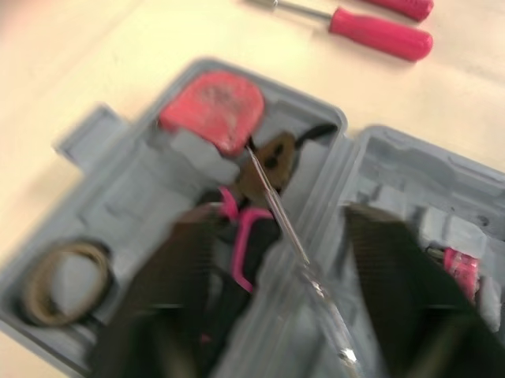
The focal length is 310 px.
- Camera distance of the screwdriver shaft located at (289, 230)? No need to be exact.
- The camera is 17 cm from the screwdriver shaft located at (289, 230).
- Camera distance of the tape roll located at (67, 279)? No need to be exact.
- The camera is 15 cm from the tape roll located at (67, 279).
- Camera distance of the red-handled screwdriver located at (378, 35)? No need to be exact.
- The camera is 26 cm from the red-handled screwdriver located at (378, 35).
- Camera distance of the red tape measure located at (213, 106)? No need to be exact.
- The camera is 20 cm from the red tape measure located at (213, 106).
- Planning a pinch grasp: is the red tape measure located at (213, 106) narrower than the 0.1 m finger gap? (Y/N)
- Y
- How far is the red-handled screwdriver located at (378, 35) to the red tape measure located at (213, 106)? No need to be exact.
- ~17 cm
